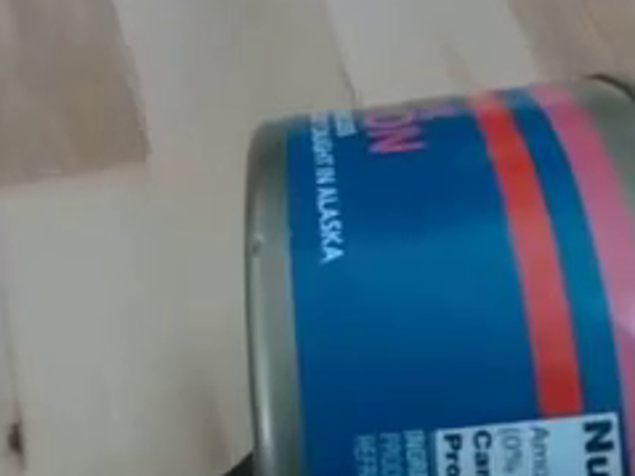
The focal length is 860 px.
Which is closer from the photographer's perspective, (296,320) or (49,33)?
(296,320)

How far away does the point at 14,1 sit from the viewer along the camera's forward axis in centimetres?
19.7

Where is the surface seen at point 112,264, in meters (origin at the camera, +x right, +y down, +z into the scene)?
(-0.038, 0.005, 0.168)

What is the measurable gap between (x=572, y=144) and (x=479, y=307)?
21 millimetres

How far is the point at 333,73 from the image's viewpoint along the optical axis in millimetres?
193

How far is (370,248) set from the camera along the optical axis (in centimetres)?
7.9

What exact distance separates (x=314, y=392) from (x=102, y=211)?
109mm

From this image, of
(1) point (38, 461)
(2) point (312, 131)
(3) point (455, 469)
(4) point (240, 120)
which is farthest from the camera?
(4) point (240, 120)

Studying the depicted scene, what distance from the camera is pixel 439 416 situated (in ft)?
0.236

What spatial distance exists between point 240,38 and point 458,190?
12.4cm

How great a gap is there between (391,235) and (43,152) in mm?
118

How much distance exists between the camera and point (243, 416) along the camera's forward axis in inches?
6.08

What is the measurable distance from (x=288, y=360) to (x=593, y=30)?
15.7 centimetres

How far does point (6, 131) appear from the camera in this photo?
0.181 metres

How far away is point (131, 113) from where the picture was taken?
18.5 cm

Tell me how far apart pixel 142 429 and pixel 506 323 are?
0.095 m

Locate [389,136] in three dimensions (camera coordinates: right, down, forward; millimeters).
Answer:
(8, -10, 89)

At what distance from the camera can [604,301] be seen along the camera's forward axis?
7.3 cm

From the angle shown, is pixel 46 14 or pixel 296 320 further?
pixel 46 14

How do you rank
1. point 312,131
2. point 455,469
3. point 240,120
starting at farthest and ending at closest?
1. point 240,120
2. point 312,131
3. point 455,469

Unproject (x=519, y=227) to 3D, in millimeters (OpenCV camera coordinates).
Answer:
(19, -1, 78)

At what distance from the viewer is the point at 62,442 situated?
0.495 feet

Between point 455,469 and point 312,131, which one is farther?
point 312,131
